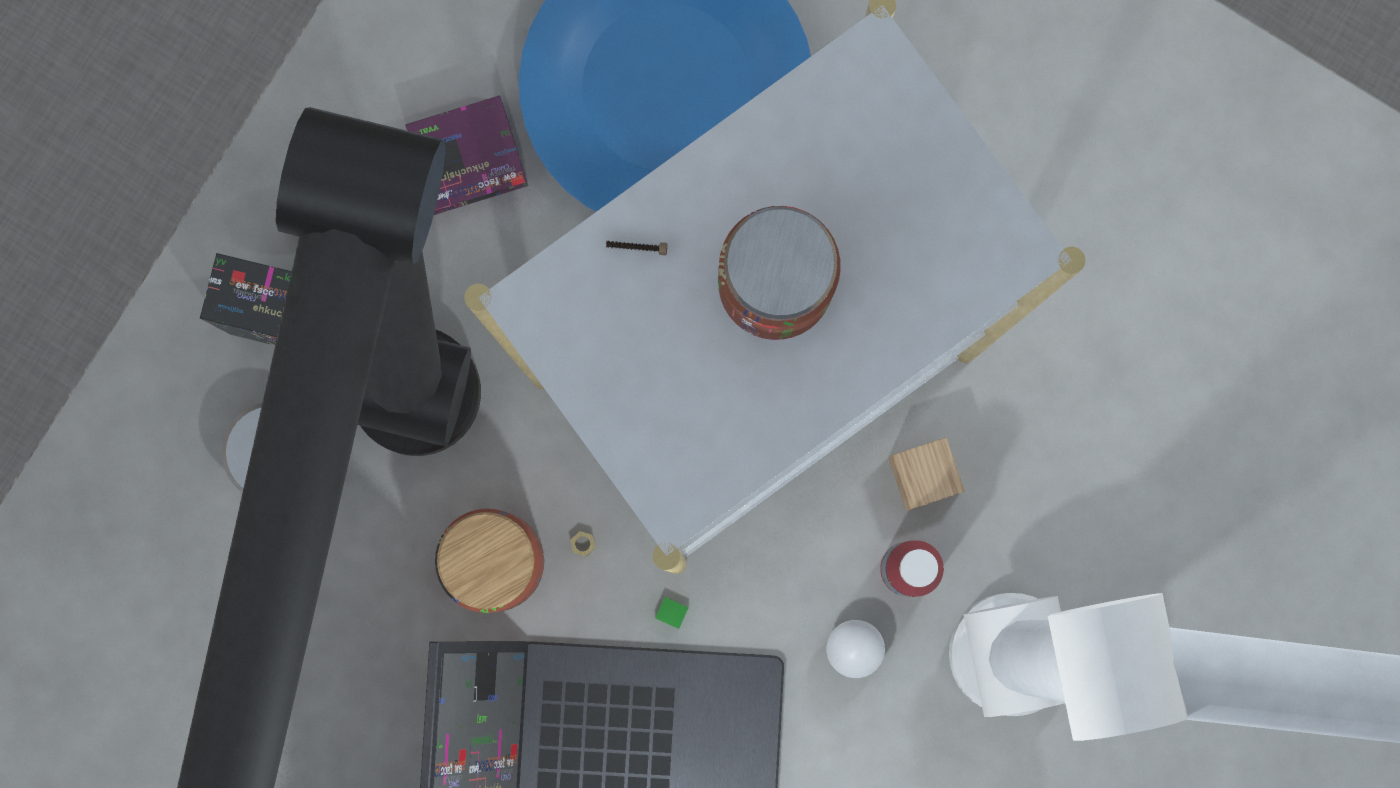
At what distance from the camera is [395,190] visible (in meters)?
1.82

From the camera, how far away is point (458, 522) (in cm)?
235.0

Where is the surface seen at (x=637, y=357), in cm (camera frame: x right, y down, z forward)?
(-3.8, -2.2, 175.2)

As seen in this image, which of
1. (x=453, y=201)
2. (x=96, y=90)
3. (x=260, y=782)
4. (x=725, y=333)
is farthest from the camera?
(x=96, y=90)

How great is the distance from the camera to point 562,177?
2.45 meters

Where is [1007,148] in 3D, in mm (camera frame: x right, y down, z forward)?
(264, -211, 2476)

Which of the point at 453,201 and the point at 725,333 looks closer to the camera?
the point at 725,333

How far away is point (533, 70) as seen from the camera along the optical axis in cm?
246.1

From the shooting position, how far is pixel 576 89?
2474mm

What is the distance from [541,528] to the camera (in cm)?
245.5

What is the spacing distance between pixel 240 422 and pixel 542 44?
0.41 m

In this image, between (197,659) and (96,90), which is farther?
(96,90)

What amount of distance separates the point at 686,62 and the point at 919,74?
73.4 cm

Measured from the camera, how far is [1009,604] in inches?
94.08

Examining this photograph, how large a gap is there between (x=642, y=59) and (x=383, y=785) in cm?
65.7

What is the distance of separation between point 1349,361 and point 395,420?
0.81m

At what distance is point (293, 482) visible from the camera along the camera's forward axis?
6.148ft
